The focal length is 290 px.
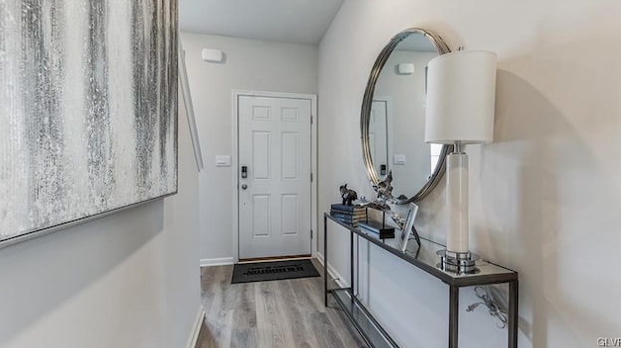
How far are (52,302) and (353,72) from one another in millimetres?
2448

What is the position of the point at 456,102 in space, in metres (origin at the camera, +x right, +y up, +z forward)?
(0.50, 0.24, 1.00)

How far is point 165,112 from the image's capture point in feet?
3.58

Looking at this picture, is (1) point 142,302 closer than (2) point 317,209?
Yes

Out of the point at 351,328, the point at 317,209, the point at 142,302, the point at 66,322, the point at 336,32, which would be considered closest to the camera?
the point at 66,322

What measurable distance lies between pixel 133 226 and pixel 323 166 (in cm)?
267

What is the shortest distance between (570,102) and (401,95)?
37.2 inches

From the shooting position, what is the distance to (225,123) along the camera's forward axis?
11.6 ft

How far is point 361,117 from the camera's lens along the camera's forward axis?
228cm

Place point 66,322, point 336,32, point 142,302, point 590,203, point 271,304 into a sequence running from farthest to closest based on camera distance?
point 336,32
point 271,304
point 142,302
point 590,203
point 66,322

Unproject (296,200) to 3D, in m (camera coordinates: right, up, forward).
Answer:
(-0.18, -0.33, 3.75)

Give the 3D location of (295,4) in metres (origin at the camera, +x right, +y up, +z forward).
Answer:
(-0.14, 1.60, 2.78)

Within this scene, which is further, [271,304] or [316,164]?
[316,164]

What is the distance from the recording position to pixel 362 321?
204cm

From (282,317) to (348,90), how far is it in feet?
6.53

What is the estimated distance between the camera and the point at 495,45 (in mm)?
1122

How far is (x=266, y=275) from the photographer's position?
10.2 ft

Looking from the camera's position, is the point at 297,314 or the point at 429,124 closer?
the point at 429,124

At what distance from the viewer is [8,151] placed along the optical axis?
15.5 inches

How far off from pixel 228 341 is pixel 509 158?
1933 millimetres

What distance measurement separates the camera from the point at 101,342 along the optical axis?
0.75m

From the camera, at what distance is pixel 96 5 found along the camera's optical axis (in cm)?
61

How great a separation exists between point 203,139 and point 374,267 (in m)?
2.42
